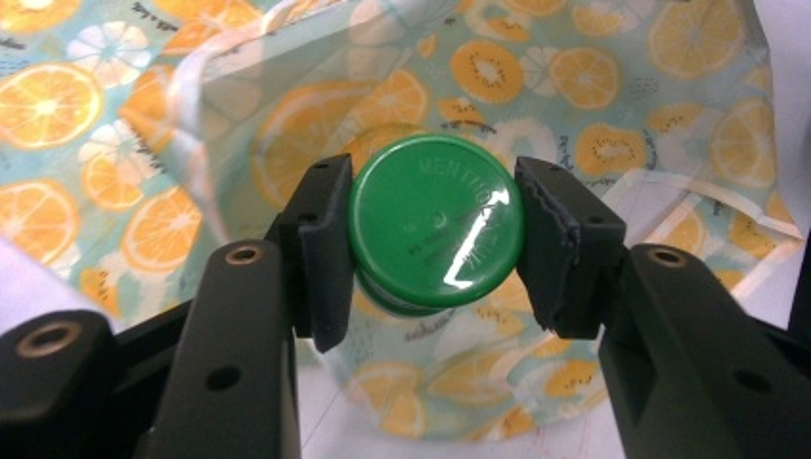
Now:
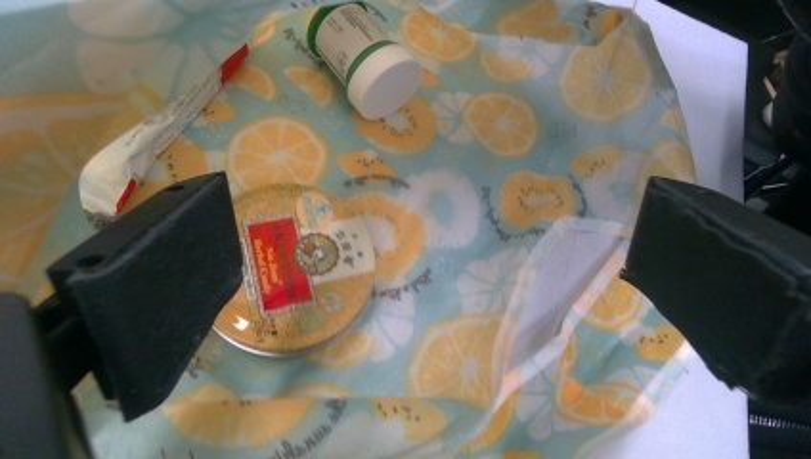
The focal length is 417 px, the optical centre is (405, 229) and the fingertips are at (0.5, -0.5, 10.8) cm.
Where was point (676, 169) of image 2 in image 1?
[753, 129]
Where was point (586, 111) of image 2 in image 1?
[671, 67]
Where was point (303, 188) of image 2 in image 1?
[412, 127]
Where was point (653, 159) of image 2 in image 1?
[731, 118]
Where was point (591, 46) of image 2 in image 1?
[686, 2]
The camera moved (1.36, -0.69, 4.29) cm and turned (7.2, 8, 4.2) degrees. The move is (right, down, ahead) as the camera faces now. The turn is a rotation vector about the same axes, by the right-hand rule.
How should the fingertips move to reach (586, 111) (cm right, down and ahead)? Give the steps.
In image 1: (671, 67)
Lens distortion: small
Corrected for the turn = (671, 67) rotated by (-7.2, -8, -4.2) degrees = (578, 119)
Disparity in x = 578 - 586 = -8 px, too small to triangulate
Depth ≈ 24.5 cm
Right of the camera = (x - centre x) * depth / focal length = (586 - 405) * 24.5 / 417 = 10.6 cm
Down from the camera = (y - centre y) * depth / focal length = (111 - 229) * 24.5 / 417 = -6.9 cm
From the fingertips = (right, down, depth) - fingertips = (10.6, -6.9, 24.5) - (0.5, -0.5, 10.8) = (10.1, -6.4, 13.7) cm
Between the fingers? no
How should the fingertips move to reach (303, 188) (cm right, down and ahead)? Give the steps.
In image 1: (412, 127)
Lens distortion: small
Corrected for the turn = (412, 127) rotated by (-7.2, -8, -4.2) degrees = (348, 182)
Disparity in x = 348 - 303 = 45 px
Pixels from centre = 348 - 405 = -57 px
Depth = (focal length * move right - pixels from centre * move ahead) / disparity = (417 * 1.36 - (-57) * 4.29) / 45 = (567.12 - (-244.53)) / 45 = 811.65 / 45 = 18.0 cm
Right of the camera = (x - centre x) * depth / focal length = (303 - 405) * 18.0 / 417 = -4.4 cm
Down from the camera = (y - centre y) * depth / focal length = (188 - 229) * 18.0 / 417 = -1.8 cm
From the fingertips = (right, down, depth) - fingertips = (-4.4, -1.8, 18.0) - (0.5, -0.5, 10.8) = (-4.9, -1.3, 7.2) cm
Between the fingers? no
